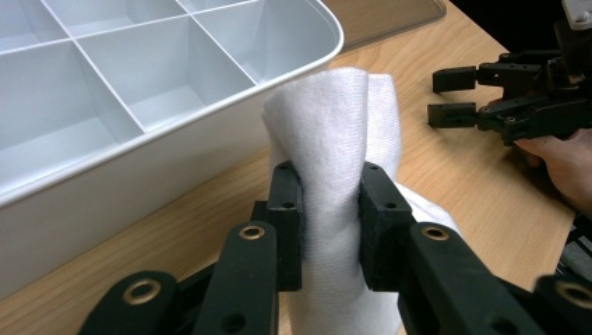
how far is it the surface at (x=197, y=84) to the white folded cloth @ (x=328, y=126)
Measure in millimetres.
Roughly 219 mm.
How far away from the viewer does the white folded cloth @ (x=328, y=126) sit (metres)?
0.096 m from the camera.
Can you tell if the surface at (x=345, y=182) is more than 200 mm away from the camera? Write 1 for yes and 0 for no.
0
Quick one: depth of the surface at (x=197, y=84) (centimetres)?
It's about 28.0 cm away.
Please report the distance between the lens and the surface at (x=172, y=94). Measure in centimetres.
27.9 cm from the camera.
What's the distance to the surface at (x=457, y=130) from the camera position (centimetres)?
The depth is 38.9 cm.
